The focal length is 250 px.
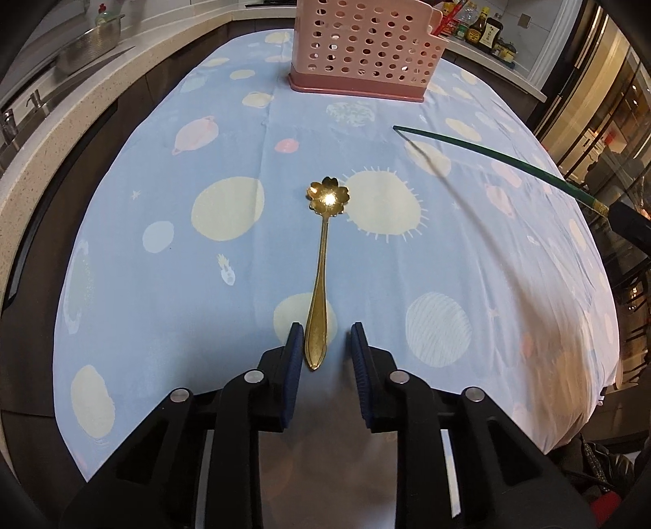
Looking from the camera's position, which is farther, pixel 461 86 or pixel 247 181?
pixel 461 86

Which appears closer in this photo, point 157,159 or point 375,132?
point 157,159

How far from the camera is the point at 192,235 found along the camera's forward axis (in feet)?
0.461

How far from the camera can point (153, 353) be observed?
10.6cm

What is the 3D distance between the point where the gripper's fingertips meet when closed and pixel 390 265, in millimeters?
56

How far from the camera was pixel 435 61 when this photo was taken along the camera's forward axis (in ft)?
0.709

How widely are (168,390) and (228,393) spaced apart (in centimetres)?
6.5

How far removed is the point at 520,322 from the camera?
0.477 feet

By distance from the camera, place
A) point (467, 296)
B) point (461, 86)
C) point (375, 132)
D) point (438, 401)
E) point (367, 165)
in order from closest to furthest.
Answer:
point (438, 401) → point (467, 296) → point (367, 165) → point (375, 132) → point (461, 86)

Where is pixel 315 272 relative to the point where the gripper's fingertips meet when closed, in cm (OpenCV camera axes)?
(-0.6, -3.0, 1.1)

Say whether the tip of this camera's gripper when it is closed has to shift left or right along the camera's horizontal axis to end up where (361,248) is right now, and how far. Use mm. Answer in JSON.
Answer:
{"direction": "right", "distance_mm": 22}

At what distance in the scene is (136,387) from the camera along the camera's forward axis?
0.095 metres

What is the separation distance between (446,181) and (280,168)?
143mm

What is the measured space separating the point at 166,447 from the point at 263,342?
79 millimetres

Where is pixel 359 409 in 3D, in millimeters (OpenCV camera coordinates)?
(17, 73, 110)

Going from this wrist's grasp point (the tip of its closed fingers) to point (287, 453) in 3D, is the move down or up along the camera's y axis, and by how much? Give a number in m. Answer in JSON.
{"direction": "down", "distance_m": 0.058}

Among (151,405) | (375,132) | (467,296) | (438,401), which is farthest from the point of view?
(375,132)

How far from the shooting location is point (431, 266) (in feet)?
0.507

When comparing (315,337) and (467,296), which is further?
(467,296)

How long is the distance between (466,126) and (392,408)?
351 millimetres

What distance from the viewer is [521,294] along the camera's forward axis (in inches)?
6.18

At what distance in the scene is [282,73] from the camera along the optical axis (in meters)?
0.255

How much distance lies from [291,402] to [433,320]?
9.7cm

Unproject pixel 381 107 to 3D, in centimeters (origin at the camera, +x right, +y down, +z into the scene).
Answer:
(6.2, -17.8, 24.0)

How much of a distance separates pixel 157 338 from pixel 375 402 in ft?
0.379

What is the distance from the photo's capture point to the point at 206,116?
0.196 metres

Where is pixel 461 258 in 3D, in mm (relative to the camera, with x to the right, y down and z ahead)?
(97, -4, 162)
